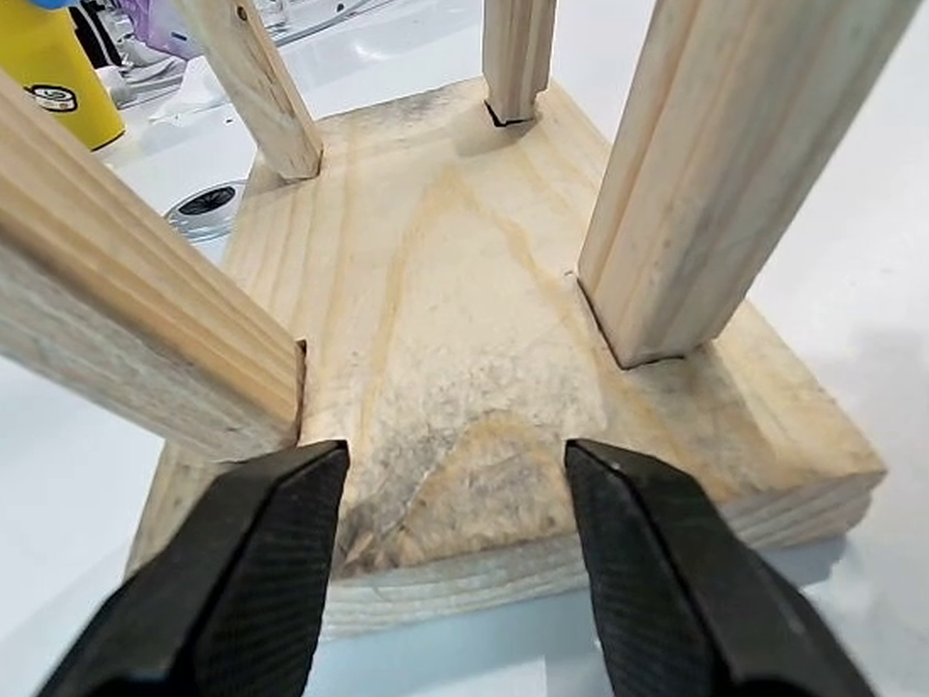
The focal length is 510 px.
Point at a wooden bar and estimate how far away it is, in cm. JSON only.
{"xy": [757, 71], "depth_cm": 7.2}
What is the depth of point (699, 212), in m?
0.090
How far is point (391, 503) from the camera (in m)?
0.106
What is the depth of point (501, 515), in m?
0.099
